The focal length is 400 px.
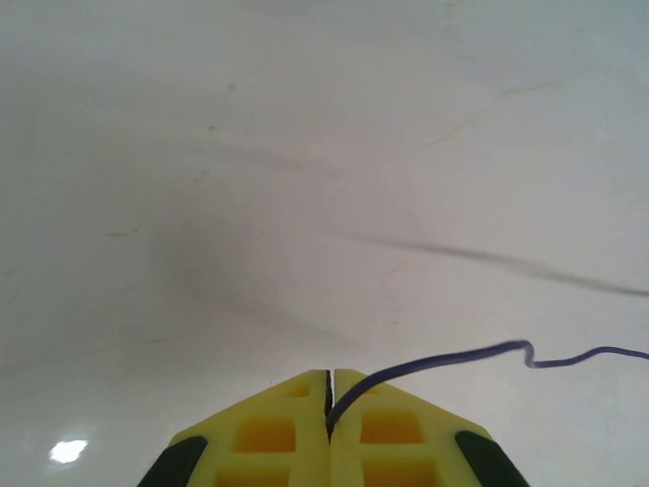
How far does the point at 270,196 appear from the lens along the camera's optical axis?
0.466 ft

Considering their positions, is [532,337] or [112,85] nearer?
[112,85]

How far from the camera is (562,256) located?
0.591 ft

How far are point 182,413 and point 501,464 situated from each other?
0.109 metres

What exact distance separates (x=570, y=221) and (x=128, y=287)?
0.186 m

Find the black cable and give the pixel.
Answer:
(456,357)

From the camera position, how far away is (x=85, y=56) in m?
0.126

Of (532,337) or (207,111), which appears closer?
(207,111)

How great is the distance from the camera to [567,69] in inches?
7.19

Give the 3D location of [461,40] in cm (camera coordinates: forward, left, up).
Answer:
(16.6, -5.8, 8.5)

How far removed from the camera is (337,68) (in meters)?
0.150

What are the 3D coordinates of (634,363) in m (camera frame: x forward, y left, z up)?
(0.192, -0.150, -0.059)

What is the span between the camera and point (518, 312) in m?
0.173

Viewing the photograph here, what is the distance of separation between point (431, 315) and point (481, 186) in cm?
5.8

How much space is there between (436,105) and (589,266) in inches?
4.15

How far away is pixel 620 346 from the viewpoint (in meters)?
0.189

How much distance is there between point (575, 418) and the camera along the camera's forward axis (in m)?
0.181
